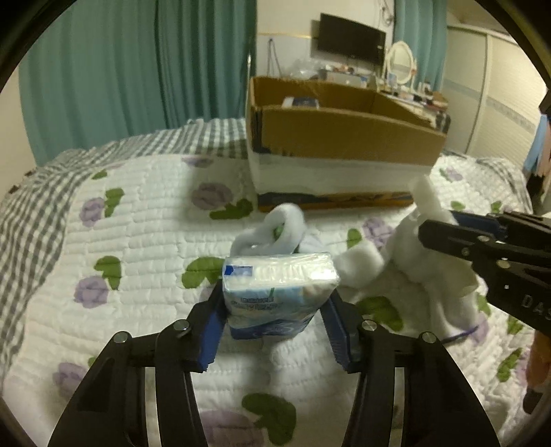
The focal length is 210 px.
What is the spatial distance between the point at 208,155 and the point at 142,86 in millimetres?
1553

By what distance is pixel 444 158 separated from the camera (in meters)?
0.342

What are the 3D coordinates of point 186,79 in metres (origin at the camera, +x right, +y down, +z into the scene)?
(-0.795, -1.392, 1.456)

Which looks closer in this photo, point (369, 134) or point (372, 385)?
point (372, 385)

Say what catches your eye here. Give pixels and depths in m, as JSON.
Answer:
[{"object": "box", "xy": [344, 138], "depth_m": 0.157}, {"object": "tissue pack", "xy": [276, 292], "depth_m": 0.086}, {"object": "quilt", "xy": [138, 241], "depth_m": 0.177}]

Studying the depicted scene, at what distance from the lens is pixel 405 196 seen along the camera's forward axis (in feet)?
0.735

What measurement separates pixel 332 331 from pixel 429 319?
127mm

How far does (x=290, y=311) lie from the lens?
0.319 feet

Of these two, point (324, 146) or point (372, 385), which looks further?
point (324, 146)

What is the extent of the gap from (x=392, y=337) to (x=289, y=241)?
66 millimetres

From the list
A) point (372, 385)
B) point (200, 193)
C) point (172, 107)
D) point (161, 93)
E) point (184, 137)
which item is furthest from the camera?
point (172, 107)

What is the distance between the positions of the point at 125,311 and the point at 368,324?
6.80 inches

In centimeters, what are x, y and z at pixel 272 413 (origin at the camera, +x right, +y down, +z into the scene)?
(-0.1, 11.7, 10.0)

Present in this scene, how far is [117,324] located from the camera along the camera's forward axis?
0.125m

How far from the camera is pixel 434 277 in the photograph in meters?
0.138

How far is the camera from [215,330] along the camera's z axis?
0.267 feet

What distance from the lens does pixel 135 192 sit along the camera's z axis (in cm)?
20.8

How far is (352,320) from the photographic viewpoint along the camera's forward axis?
79 mm
